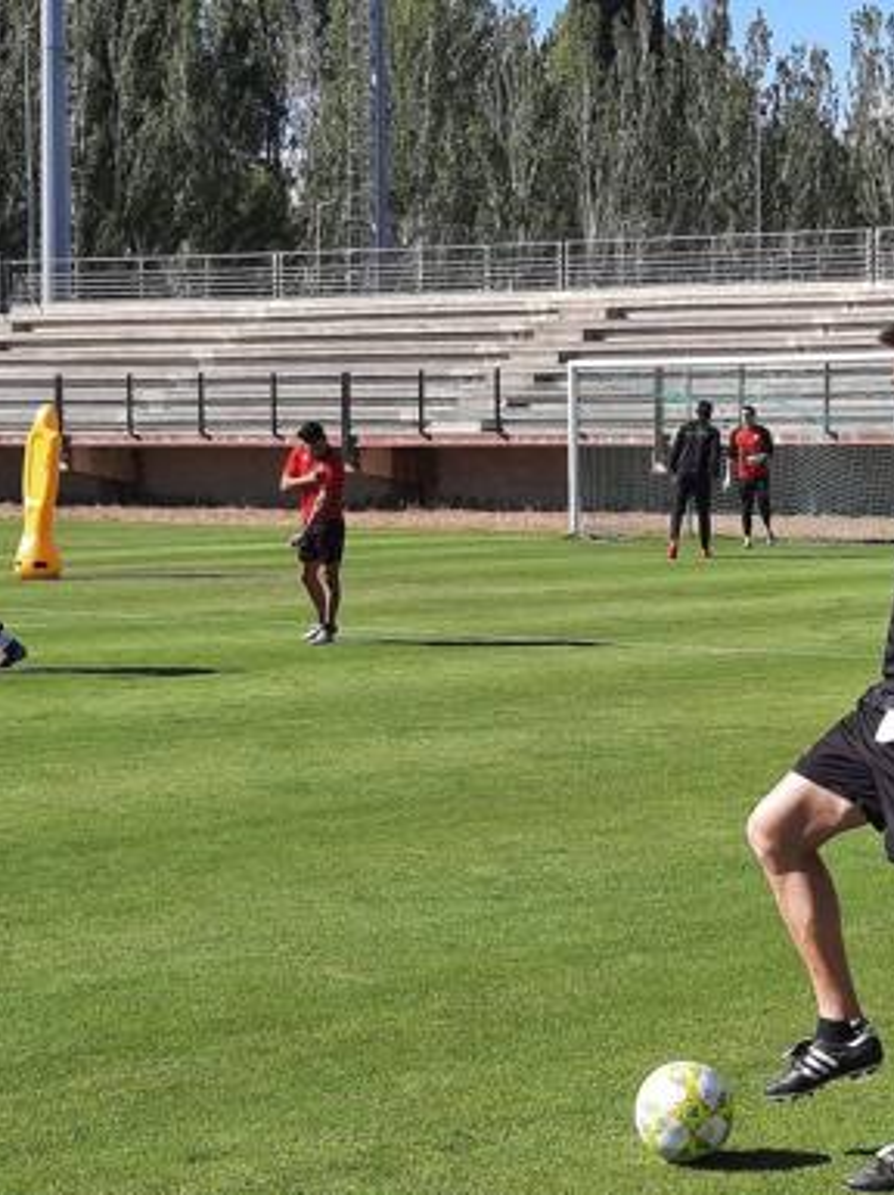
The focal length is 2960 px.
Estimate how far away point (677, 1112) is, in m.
7.21
